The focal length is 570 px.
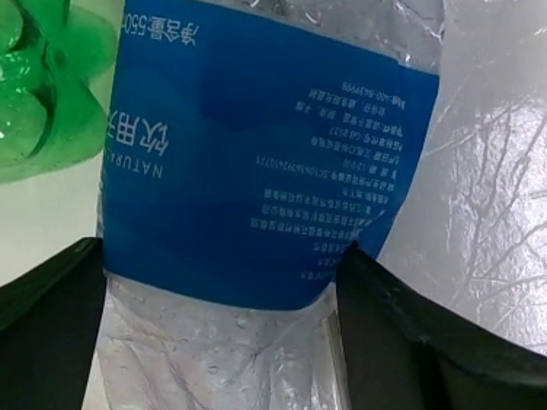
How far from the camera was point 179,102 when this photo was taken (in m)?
0.115

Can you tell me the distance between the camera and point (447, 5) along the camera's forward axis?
164 millimetres

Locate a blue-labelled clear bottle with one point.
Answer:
(272,133)

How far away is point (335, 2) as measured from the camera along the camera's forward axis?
0.389ft

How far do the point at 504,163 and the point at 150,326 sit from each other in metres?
0.110

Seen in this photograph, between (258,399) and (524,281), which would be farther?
(524,281)

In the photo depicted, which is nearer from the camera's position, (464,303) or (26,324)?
(26,324)

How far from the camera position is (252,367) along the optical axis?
13.9 centimetres

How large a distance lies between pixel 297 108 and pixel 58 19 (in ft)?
0.205

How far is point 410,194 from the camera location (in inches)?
6.81

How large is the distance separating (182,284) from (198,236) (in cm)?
1.3

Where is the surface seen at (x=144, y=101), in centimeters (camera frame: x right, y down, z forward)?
(-2.7, -2.1, 11.6)

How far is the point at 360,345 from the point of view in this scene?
121mm

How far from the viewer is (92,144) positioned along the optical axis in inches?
5.84

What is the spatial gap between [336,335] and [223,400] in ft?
0.178

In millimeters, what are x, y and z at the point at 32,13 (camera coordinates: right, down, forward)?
(-54, -43, 124)

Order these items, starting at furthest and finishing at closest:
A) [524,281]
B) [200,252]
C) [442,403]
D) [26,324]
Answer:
[524,281], [200,252], [26,324], [442,403]

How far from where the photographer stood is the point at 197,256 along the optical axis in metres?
0.124
